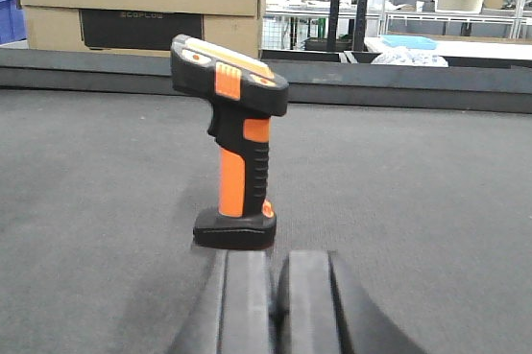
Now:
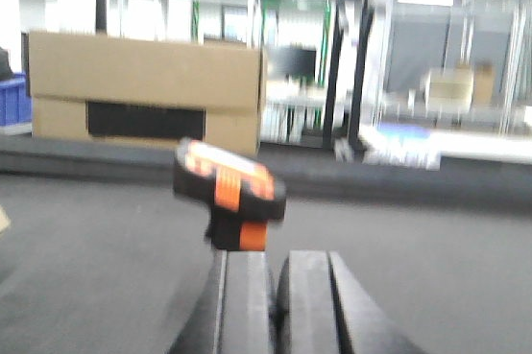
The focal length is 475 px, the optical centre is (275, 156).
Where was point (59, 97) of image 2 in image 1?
[50, 5]
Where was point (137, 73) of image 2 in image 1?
out of view
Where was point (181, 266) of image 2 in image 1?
[187, 167]
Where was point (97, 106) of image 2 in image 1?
[91, 14]
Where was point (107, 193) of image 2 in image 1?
[109, 103]
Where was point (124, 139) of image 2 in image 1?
[122, 49]
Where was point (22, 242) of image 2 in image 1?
[29, 149]
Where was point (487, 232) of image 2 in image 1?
[493, 129]
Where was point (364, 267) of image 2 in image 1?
[369, 163]
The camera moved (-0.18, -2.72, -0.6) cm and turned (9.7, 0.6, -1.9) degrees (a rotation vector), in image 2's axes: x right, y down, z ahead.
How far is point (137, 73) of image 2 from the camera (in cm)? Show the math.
Match in image 1: out of view, so can't triangulate
Depth ≈ 100.5 cm
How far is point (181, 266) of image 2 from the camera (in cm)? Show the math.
Match in image 1: (187, 167)
Lens distortion: small
Corrected for the turn = (187, 167) rotated by (-9.7, -0.6, 1.9) degrees = (179, 246)
Shift in y = 246 - 266 = -20 px
Pixels from centre = 246 - 156 = 90 px
Depth = (focal length · move down - pixels from centre · move ahead) / shift = (475 · (-2.72) - 90 · (-0.6)) / (-20) = (-1292 - (-54)) / (-20) = -1238 / (-20) = 61.9 cm
